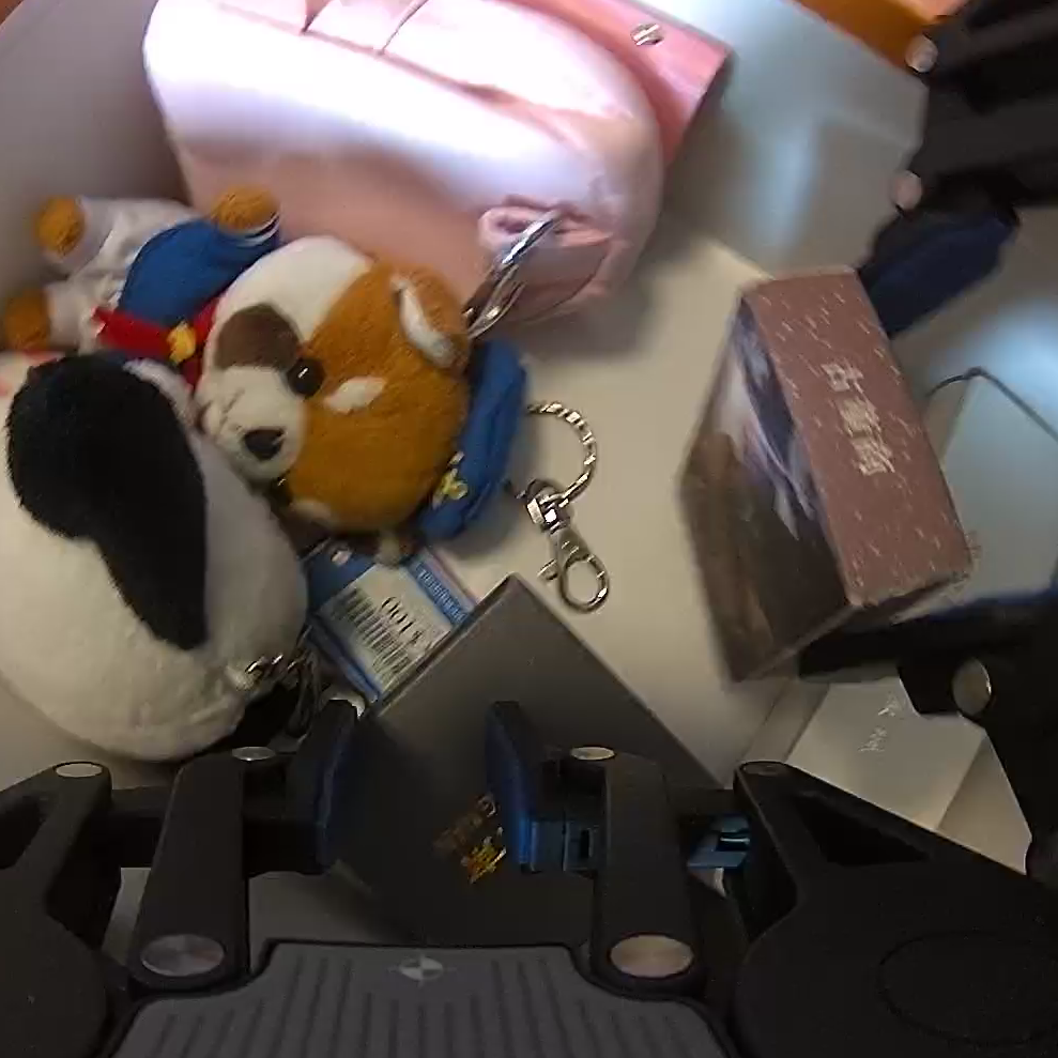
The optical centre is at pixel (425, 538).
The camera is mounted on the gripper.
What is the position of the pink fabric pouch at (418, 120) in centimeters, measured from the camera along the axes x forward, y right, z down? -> [14.8, 0.0, -8.5]
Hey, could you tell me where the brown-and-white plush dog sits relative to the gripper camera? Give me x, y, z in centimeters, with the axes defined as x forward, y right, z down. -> [16.1, -1.7, -2.8]
